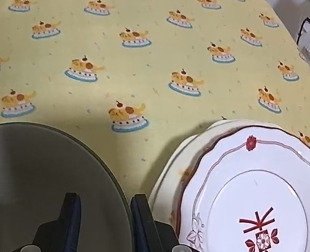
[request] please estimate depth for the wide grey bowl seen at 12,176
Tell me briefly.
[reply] The camera sees the wide grey bowl seen at 12,176 at a depth of 13.1 centimeters.
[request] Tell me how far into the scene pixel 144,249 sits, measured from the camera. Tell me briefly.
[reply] Looking through the camera, pixel 144,249 is about 8.1 centimeters away.
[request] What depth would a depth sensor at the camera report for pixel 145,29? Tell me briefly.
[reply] The camera sees pixel 145,29 at a depth of 32.7 centimeters.
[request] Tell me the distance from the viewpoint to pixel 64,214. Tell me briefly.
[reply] From the lens, pixel 64,214 is about 9.3 centimeters away.
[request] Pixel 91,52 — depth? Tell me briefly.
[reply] From where the picture was taken, pixel 91,52 is about 29.1 centimeters away.
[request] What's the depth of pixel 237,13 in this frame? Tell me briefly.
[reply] From where the picture was taken, pixel 237,13 is about 39.4 centimeters away.
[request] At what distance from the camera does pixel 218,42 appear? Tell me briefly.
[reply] The camera sees pixel 218,42 at a depth of 34.3 centimeters.
